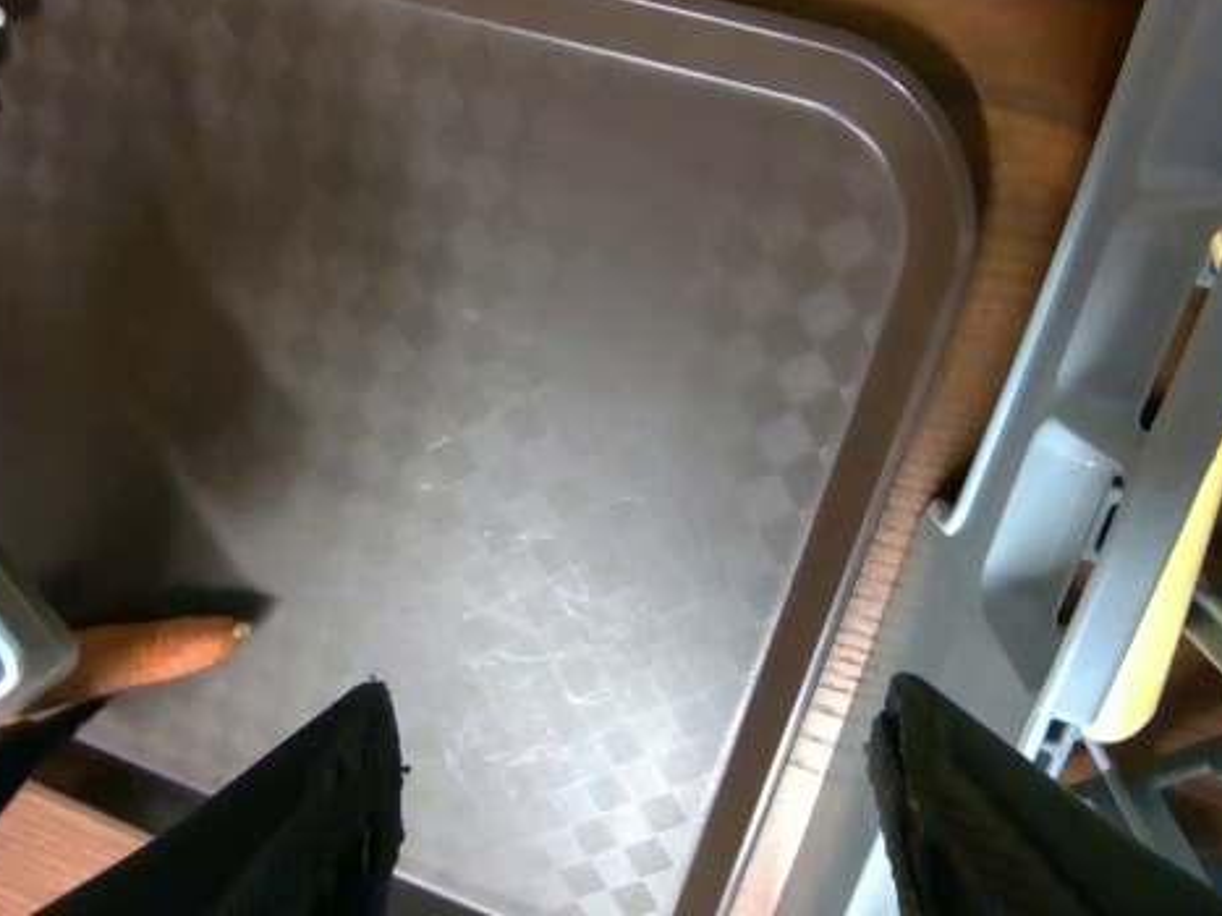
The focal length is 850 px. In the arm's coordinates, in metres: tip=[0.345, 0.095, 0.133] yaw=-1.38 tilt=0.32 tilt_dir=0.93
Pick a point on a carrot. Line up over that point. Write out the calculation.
Carrot: pixel (134, 655)
Going straight down, the gripper lands at: (738, 470)
Offset right in the image ~ -0.174 m
Offset up in the image ~ -0.061 m
Image right, in the arm's axes = (cos(yaw), sin(yaw)) = (cos(-1.38), sin(-1.38)) = (0.190, -0.982)
Image up, in the arm's axes = (-sin(yaw), cos(yaw)) = (0.982, 0.190)
Move = offset right * image right + offset up * image up = -0.174 * (0.190, -0.982) + (-0.061) * (0.982, 0.190) = (-0.093, 0.159) m
New position = tip + move = (0.345, 0.095) + (-0.093, 0.159) = (0.252, 0.254) m
Length of the move = sqrt((-0.093)**2 + 0.159**2) = 0.184 m
Lined up to begin with (within 0.02 m)? 0.184 >= 0.02, so no
